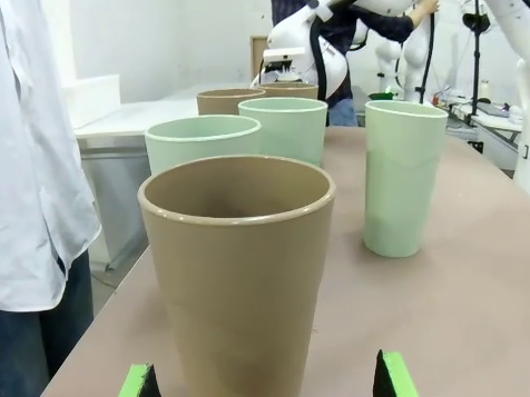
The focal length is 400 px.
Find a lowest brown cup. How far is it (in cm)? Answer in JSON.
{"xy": [238, 224], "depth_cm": 13.7}
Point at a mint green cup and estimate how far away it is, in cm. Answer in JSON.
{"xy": [404, 130], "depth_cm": 34.1}
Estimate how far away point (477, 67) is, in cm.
176.9
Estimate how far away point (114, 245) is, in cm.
224.4
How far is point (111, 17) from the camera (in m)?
2.051
